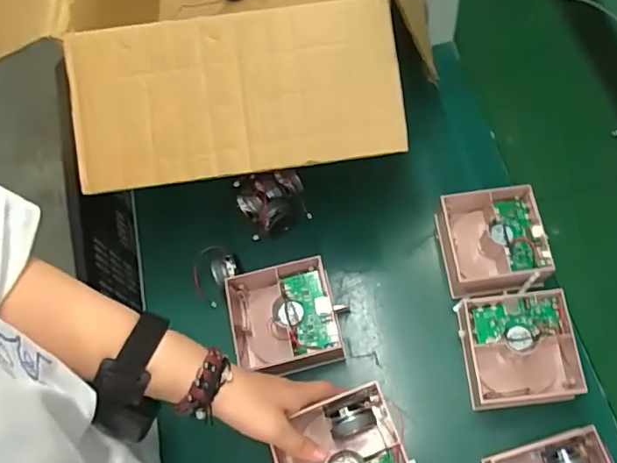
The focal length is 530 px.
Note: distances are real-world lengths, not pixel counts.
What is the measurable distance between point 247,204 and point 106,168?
0.152 meters

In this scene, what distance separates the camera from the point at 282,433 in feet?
1.342

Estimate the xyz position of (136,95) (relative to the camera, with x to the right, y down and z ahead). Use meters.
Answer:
(-0.152, -0.122, 0.507)

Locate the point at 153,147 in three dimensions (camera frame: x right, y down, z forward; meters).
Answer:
(-0.135, -0.074, 0.499)

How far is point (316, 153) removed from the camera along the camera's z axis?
475mm

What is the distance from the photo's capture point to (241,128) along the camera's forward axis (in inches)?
18.99

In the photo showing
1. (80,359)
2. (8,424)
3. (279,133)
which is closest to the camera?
(8,424)

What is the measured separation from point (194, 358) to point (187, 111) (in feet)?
0.716

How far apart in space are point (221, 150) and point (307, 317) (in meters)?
0.182

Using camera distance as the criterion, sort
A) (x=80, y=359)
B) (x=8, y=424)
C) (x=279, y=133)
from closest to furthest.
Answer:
(x=8, y=424)
(x=80, y=359)
(x=279, y=133)

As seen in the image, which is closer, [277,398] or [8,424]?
[8,424]

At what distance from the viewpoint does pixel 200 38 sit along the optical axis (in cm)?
48.8

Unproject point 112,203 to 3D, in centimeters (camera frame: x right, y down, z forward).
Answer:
(-35.6, -5.0, 104.1)

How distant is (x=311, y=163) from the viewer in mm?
479

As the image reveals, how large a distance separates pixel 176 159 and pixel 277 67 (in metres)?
0.120

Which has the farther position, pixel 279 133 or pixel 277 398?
pixel 279 133

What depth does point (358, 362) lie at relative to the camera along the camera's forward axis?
0.545 metres

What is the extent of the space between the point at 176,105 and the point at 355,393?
0.974 ft

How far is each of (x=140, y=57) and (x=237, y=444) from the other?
41.0 centimetres

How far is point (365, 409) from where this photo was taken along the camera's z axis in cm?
43.3

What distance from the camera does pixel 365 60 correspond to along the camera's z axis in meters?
0.467

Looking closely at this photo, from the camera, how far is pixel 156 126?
0.500 m

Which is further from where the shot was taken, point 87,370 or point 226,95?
point 226,95
